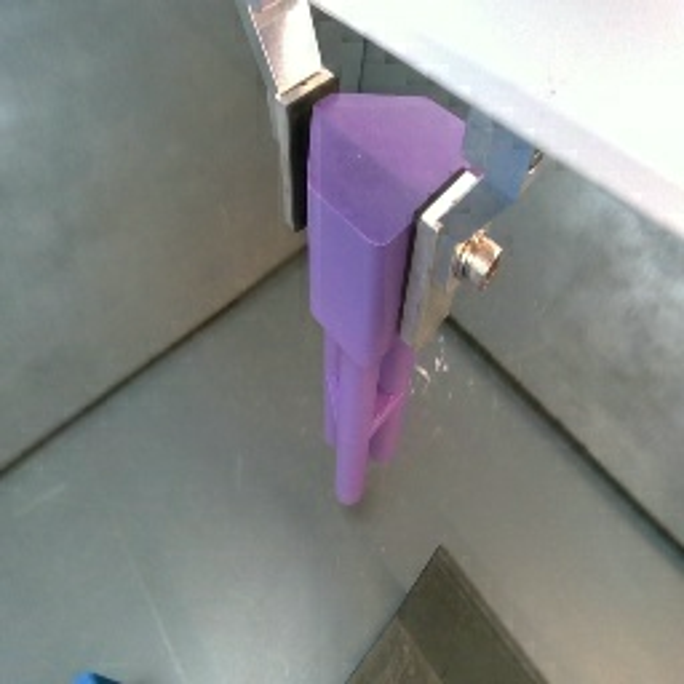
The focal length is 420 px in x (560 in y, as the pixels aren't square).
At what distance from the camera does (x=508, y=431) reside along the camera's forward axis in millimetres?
288

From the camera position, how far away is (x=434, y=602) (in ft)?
0.70

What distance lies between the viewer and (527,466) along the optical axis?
276 millimetres

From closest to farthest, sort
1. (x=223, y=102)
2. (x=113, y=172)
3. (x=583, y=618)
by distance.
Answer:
(x=583, y=618) < (x=113, y=172) < (x=223, y=102)

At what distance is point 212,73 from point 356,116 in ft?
0.68

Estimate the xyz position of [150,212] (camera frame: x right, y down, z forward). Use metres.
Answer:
(-0.129, -0.070, 0.294)

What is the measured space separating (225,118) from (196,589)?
0.24 meters

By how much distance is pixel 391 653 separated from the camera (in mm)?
218

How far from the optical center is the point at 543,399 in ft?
0.93

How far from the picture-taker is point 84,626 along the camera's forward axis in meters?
0.23

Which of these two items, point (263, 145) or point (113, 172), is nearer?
point (113, 172)

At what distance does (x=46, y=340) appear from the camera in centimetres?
26.9

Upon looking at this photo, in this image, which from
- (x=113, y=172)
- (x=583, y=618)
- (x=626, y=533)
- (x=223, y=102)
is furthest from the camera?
(x=223, y=102)

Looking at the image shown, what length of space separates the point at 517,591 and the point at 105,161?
32.9 centimetres

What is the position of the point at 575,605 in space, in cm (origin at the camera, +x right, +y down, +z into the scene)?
(13.9, 11.2, 23.7)

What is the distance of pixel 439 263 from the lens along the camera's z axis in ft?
0.43

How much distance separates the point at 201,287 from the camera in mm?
317

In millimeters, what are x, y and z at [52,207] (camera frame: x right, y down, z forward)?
(-181, -66, 266)

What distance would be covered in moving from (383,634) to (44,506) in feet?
0.70

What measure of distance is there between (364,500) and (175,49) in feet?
0.88

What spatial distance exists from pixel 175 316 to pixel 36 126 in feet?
0.40

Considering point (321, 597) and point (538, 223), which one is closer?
point (321, 597)

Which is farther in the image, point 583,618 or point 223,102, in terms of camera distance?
point 223,102
